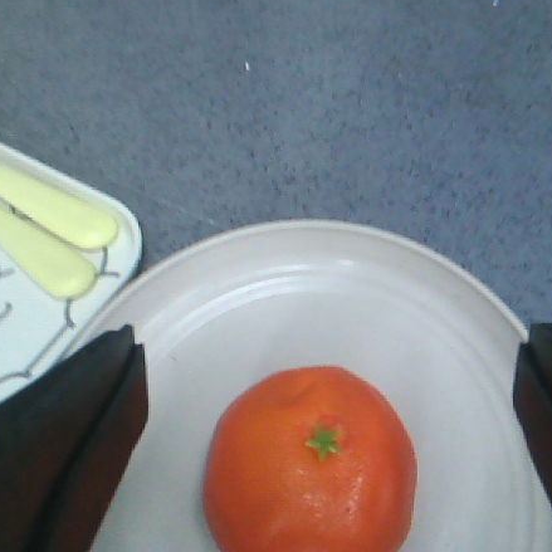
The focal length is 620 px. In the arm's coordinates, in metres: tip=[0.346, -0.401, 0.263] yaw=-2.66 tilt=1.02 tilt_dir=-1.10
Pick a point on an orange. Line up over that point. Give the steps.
Orange: pixel (311, 473)
Spot straight below the gripper: (312, 515)
Offset right in the image ≈ 0.000 m
Offset up in the image ≈ 0.010 m
Image right, in the arm's axes = (cos(yaw), sin(yaw)) = (cos(-2.66), sin(-2.66)) = (-0.886, -0.463)
Image up, in the arm's axes = (-sin(yaw), cos(yaw)) = (0.463, -0.886)
Move = offset right · image right + offset up · image up = 0.000 · (-0.886, -0.463) + 0.010 · (0.463, -0.886) = (0.005, -0.009) m
Goal = tip + move = (0.346, -0.401) + (0.005, -0.009) = (0.351, -0.410) m
Length of the move = √(0.005² + (-0.009)²) = 0.010 m
Lined up to begin with (within 0.02 m)? 0.010 < 0.02, so yes
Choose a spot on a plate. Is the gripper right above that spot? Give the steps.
Plate: pixel (258, 301)
Spot straight below the gripper: (312, 515)
Offset right in the image ≈ -0.025 m
Offset up in the image ≈ 0.094 m
Image right, in the arm's axes = (cos(yaw), sin(yaw)) = (cos(-2.66), sin(-2.66)) = (-0.886, -0.463)
Image up, in the arm's axes = (-sin(yaw), cos(yaw)) = (0.463, -0.886)
Move = offset right · image right + offset up · image up = -0.025 · (-0.886, -0.463) + 0.094 · (0.463, -0.886) = (0.066, -0.072) m
Goal = tip + move = (0.346, -0.401) + (0.066, -0.072) = (0.412, -0.473) m
Length of the move = √(0.066² + (-0.072)²) = 0.098 m
Lined up (within 0.02 m)? 0.098 ≥ 0.02, so no
